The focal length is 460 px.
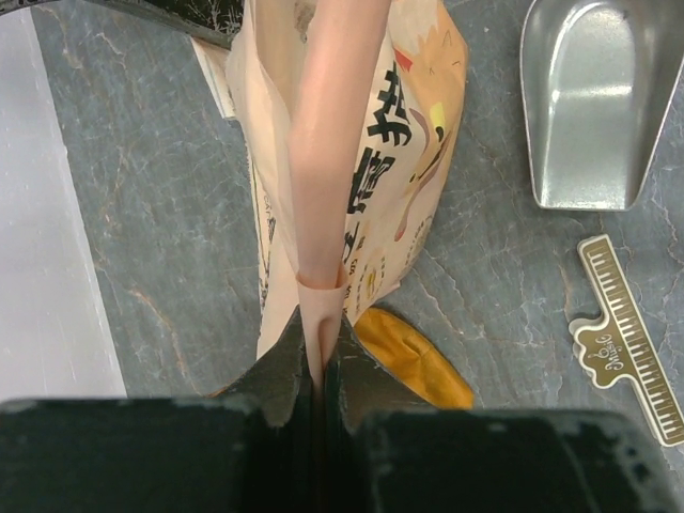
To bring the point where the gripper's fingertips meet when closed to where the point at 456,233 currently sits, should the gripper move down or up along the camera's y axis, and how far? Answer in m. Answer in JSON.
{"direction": "up", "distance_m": 0.036}

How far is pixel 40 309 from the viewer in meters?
0.520

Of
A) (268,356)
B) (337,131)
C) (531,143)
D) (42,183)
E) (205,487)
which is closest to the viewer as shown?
(205,487)

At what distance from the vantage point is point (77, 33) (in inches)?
19.08

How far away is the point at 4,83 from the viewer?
496mm

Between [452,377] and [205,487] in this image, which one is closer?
[205,487]

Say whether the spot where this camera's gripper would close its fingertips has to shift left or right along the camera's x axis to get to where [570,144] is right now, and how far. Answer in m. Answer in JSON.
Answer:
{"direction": "right", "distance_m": 0.151}

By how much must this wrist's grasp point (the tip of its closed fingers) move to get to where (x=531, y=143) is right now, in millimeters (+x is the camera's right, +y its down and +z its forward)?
(125, -90, 143)

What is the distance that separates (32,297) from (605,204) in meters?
0.568

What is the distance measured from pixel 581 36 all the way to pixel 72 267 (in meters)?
0.570

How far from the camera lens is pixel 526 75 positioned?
0.282m

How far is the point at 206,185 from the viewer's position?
45.2 cm

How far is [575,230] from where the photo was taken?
0.317 m

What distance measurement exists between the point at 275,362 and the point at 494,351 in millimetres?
300

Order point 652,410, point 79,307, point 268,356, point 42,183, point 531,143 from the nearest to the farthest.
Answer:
point 268,356, point 531,143, point 652,410, point 42,183, point 79,307

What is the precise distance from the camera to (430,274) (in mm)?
370

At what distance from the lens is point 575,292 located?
0.326 metres

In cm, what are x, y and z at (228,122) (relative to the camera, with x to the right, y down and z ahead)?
(-10.5, -12.4, 42.1)

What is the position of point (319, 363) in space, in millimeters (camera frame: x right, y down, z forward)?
(-5, 22, 97)

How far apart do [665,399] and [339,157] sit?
0.334m

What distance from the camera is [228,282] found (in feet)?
1.540

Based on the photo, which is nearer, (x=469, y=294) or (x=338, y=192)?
(x=338, y=192)

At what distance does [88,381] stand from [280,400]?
59.7 cm

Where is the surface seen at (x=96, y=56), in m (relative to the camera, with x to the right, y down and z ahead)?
(-0.261, -0.214, 0.479)

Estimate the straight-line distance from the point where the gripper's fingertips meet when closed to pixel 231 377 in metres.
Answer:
0.386

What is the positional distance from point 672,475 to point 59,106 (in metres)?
0.678

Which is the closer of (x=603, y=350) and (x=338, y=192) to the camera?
(x=338, y=192)
